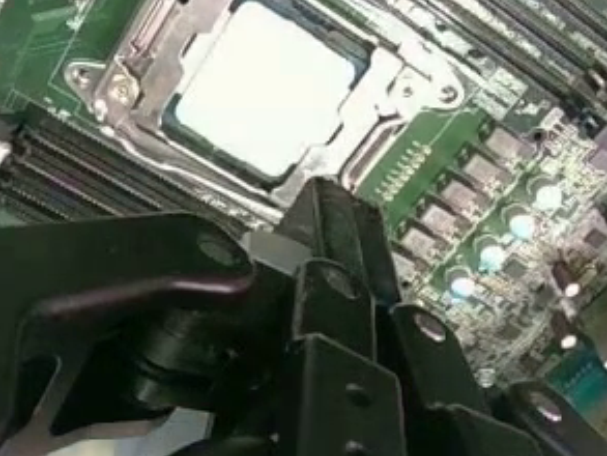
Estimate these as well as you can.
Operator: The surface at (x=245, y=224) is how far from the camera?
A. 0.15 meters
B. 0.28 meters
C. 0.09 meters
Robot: B.
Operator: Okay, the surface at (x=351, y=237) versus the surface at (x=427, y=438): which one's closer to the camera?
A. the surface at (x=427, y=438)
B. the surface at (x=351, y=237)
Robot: A.
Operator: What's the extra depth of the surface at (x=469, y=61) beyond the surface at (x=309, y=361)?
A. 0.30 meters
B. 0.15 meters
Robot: B.
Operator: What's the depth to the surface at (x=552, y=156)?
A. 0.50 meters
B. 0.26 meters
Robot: B.
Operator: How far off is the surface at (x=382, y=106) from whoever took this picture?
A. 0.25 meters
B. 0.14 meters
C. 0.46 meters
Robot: A.
